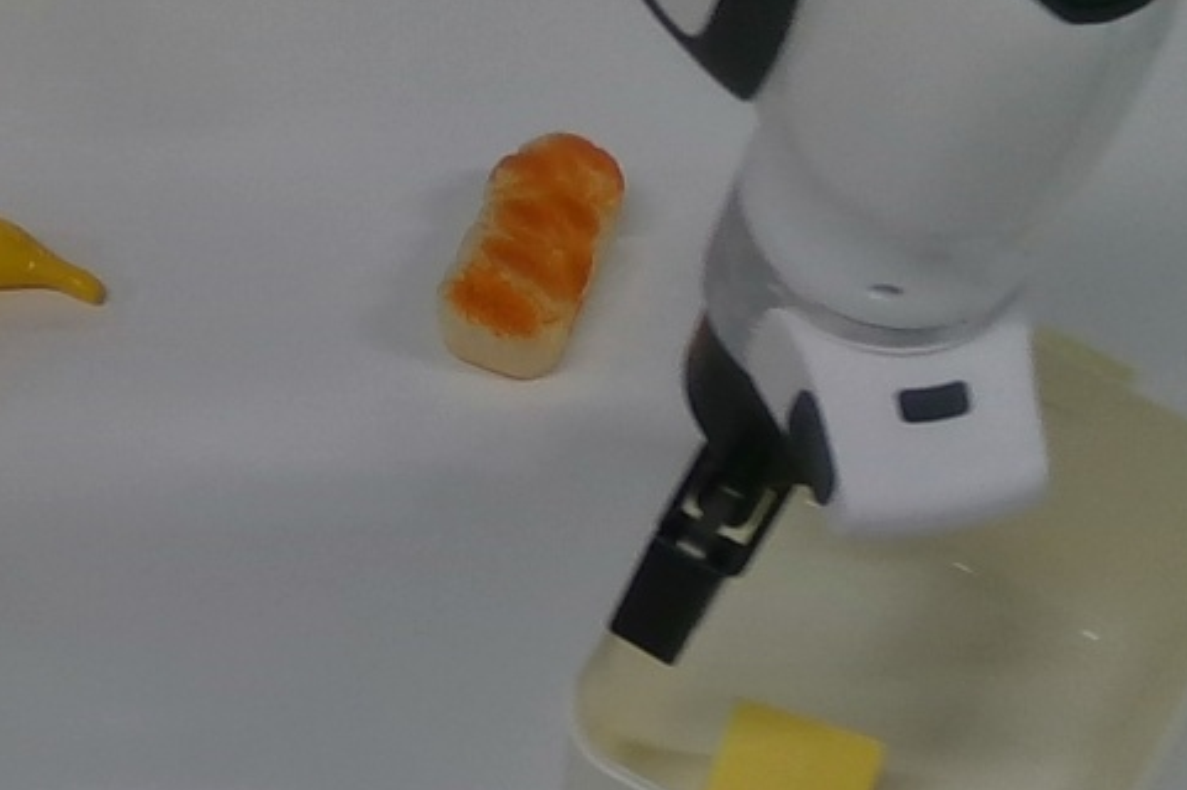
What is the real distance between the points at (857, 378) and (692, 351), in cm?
9.3
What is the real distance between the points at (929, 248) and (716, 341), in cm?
10.7
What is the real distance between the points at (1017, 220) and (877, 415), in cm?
7.0
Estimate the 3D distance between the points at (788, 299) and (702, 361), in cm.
7.7
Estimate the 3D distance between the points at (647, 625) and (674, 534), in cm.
4.9
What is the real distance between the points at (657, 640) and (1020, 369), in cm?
16.8
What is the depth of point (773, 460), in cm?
69.8
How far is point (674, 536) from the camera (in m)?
0.710
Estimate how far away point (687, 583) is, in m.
0.720
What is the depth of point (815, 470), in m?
0.630
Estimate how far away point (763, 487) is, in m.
0.717
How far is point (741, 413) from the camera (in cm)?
68.6
